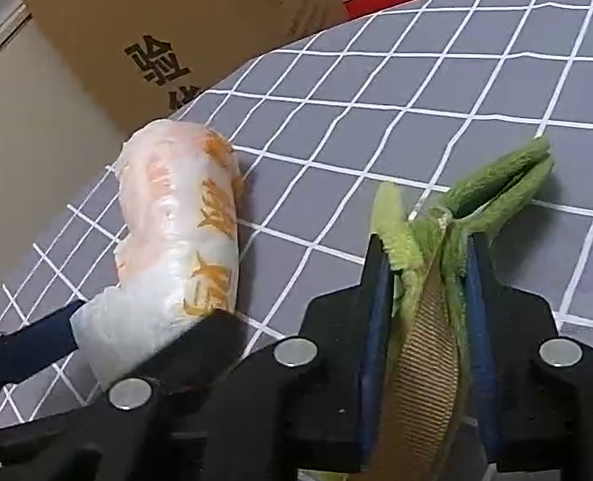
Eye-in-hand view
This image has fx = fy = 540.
<question>Point to the tan strap.</question>
<answer>(399, 442)</answer>
<question>Tell me how far into the scene the spot at pixel (113, 325) sits, measured from the camera. Give it in cm.</question>
<answer>20.0cm</answer>
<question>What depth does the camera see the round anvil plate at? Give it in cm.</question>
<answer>I can't see the round anvil plate here.</answer>
<question>Find the depth of the spot at pixel (492, 128). Give it in cm.</question>
<answer>19.6cm</answer>
